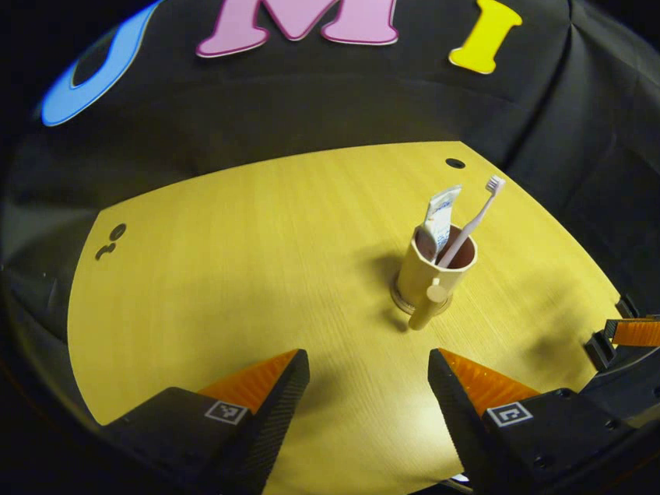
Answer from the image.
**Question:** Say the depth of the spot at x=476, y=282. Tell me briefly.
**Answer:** Approximately 0.325 m.

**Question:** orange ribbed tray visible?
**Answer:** no

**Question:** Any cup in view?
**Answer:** yes

